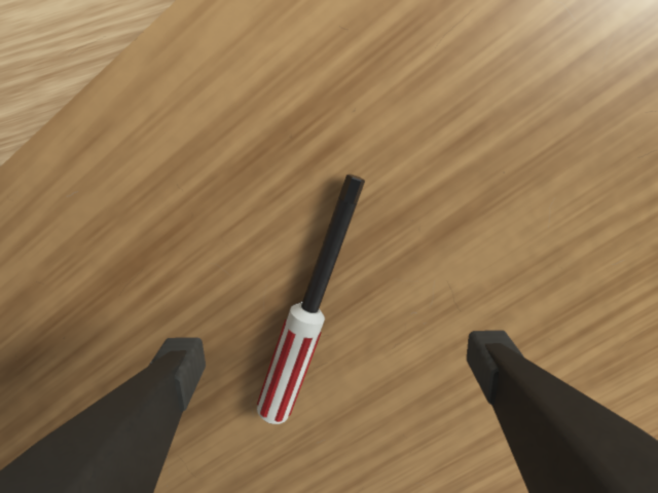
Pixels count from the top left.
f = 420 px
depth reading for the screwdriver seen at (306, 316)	18.0 cm
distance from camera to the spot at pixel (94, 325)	19.6 cm
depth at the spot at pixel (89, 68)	16.0 cm
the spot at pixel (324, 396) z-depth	21.3 cm
